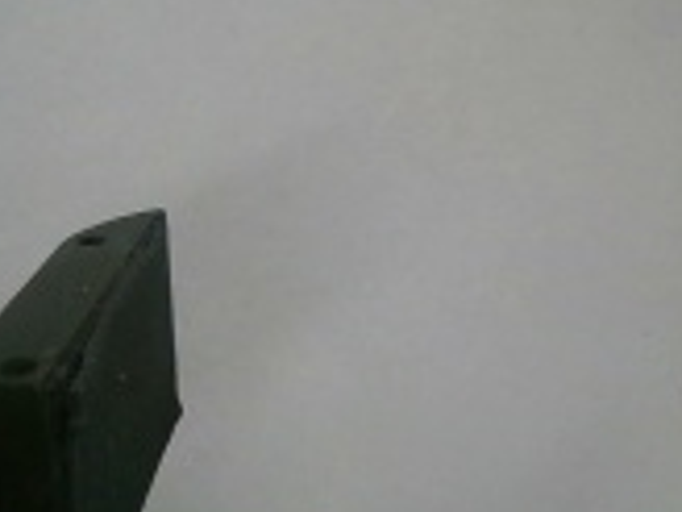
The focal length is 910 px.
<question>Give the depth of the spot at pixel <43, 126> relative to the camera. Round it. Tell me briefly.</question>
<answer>Somewhere near 16 cm.</answer>
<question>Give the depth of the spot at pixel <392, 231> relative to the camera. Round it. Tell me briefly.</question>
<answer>Somewhere near 18 cm.</answer>
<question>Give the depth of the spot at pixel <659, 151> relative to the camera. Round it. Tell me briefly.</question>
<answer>Somewhere near 23 cm.</answer>
